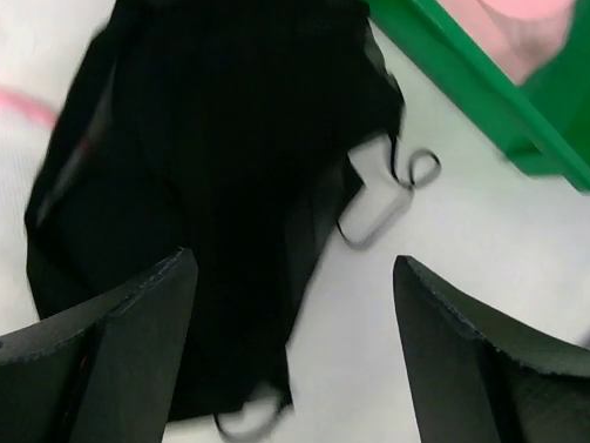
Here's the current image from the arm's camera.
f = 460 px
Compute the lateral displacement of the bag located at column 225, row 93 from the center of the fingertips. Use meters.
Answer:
left 0.04
